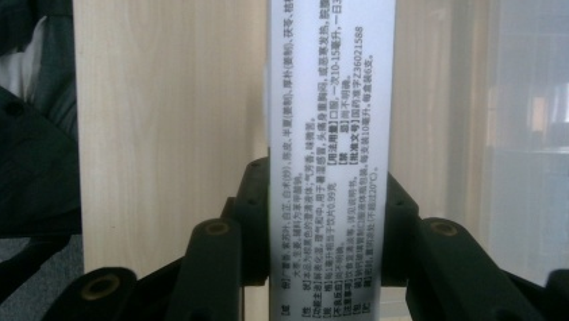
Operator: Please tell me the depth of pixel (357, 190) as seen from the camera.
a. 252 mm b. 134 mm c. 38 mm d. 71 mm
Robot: d.
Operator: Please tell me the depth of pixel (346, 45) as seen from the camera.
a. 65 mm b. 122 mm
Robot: a.
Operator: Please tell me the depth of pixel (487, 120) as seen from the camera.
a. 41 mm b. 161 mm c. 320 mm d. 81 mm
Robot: c.
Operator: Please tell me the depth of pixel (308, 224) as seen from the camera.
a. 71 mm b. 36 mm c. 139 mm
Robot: a.
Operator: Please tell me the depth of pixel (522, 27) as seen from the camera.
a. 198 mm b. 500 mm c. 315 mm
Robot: c.
